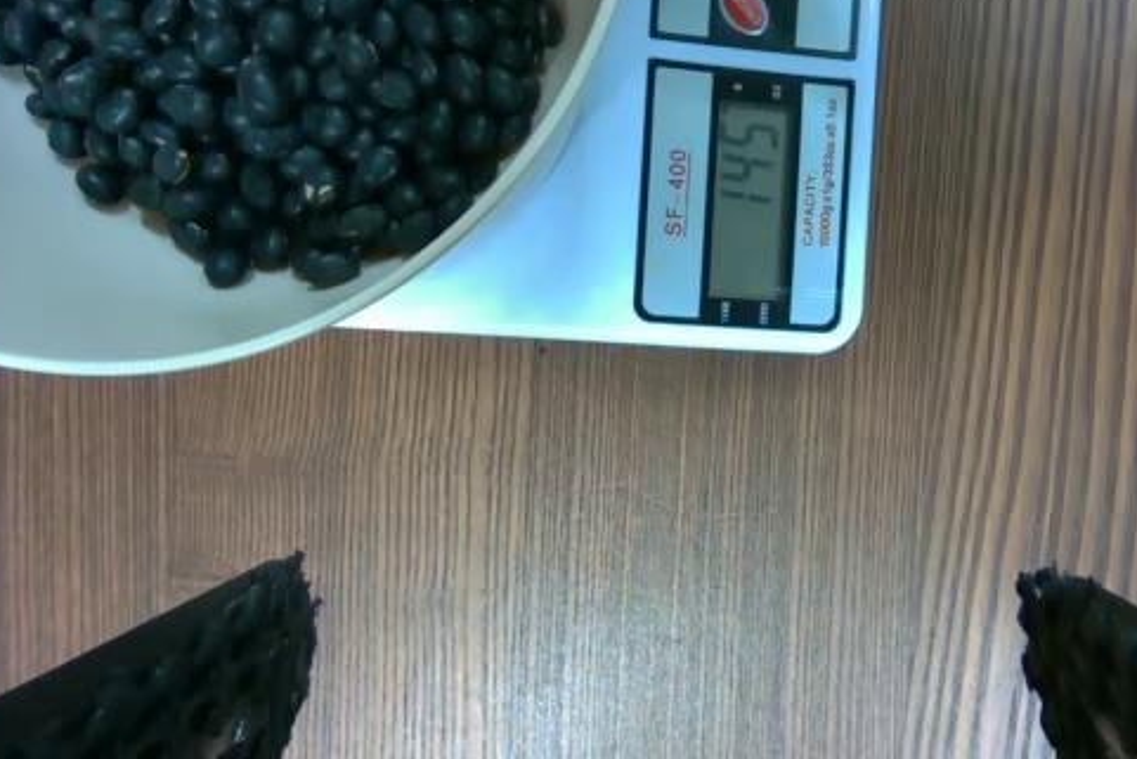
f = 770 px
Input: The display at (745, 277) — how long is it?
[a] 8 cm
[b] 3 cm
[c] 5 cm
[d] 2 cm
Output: c
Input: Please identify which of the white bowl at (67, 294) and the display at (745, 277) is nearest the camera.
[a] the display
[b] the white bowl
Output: b
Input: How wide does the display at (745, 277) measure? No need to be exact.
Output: 2 cm.
